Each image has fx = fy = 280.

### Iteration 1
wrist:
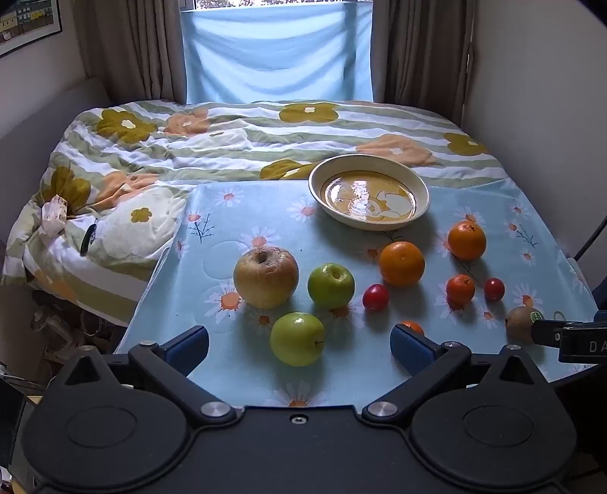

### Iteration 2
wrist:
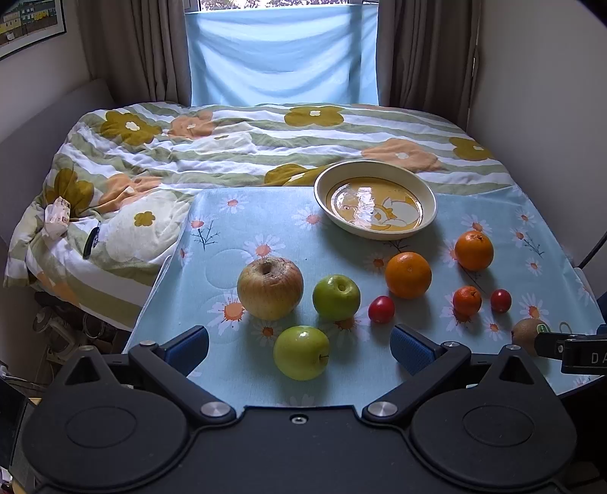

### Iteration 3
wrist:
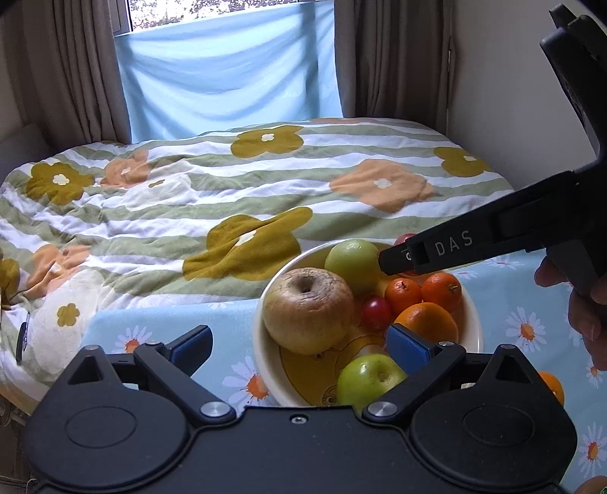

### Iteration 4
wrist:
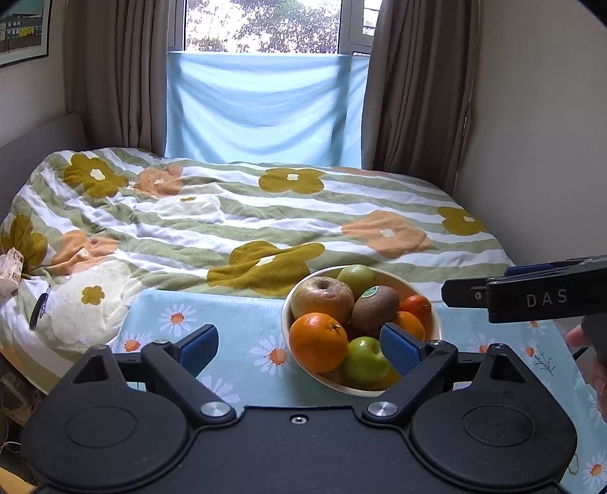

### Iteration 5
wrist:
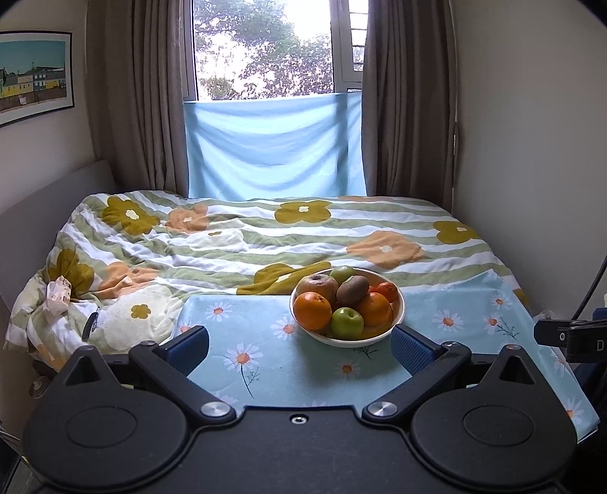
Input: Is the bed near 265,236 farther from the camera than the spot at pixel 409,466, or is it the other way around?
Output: Of the bed near 265,236 and the spot at pixel 409,466, the one farther from the camera is the bed near 265,236.
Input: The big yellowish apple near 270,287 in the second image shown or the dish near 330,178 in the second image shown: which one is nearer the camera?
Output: Measured from the camera, the closer of the big yellowish apple near 270,287 in the second image shown and the dish near 330,178 in the second image shown is the big yellowish apple.
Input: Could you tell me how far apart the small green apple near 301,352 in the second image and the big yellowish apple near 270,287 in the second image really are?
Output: The distance separating the small green apple near 301,352 in the second image and the big yellowish apple near 270,287 in the second image is roughly 7.3 cm.
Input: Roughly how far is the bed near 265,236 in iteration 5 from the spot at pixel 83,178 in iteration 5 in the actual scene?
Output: The direct distance between the bed near 265,236 in iteration 5 and the spot at pixel 83,178 in iteration 5 works out to 115.4 cm.
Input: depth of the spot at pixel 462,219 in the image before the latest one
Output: The range from the camera to the spot at pixel 462,219 in the image before the latest one is 98.9 cm.
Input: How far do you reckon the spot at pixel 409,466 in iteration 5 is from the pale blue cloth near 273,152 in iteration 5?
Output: A straight line from the spot at pixel 409,466 in iteration 5 to the pale blue cloth near 273,152 in iteration 5 would be 179.1 cm long.
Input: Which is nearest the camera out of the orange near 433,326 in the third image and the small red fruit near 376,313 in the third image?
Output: Of the orange near 433,326 in the third image and the small red fruit near 376,313 in the third image, nearest the camera position is the orange.
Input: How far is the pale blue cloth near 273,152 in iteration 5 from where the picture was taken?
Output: From the lens, the pale blue cloth near 273,152 in iteration 5 is about 166.6 cm away.
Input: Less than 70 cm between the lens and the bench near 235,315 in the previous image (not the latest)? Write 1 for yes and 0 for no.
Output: 1
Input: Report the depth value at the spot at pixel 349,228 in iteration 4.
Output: Along the camera's viewing axis, the spot at pixel 349,228 in iteration 4 is 90.3 cm out.
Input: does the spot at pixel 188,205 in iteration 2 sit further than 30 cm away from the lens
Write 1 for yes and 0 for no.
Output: 1
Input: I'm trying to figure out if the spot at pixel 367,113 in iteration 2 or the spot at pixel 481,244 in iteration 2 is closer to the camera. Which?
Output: Depth-wise, of the spot at pixel 367,113 in iteration 2 and the spot at pixel 481,244 in iteration 2, the nearer is the spot at pixel 481,244 in iteration 2.
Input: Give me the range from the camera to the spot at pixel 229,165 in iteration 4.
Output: The scene depth at the spot at pixel 229,165 in iteration 4 is 122.0 cm.
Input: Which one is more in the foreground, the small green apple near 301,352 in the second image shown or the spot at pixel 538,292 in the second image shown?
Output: Of the small green apple near 301,352 in the second image shown and the spot at pixel 538,292 in the second image shown, the camera is closer to the small green apple near 301,352 in the second image shown.
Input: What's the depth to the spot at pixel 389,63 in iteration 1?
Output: The spot at pixel 389,63 in iteration 1 appears at a camera distance of 124.2 cm.
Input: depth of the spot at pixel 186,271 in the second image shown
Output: The range from the camera to the spot at pixel 186,271 in the second image shown is 38.3 cm.
